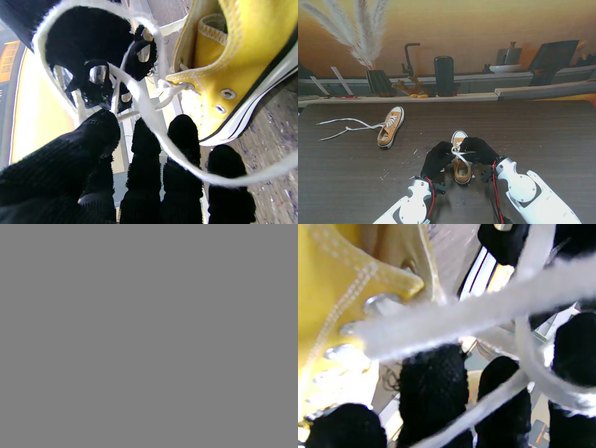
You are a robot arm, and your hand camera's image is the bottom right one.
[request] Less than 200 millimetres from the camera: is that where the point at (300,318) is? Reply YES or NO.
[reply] YES.
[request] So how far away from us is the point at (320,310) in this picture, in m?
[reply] Depth: 0.111 metres.
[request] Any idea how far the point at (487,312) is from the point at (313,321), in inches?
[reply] Straight line: 2.3 inches.
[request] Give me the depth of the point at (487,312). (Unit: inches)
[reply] Roughly 3.7 inches.
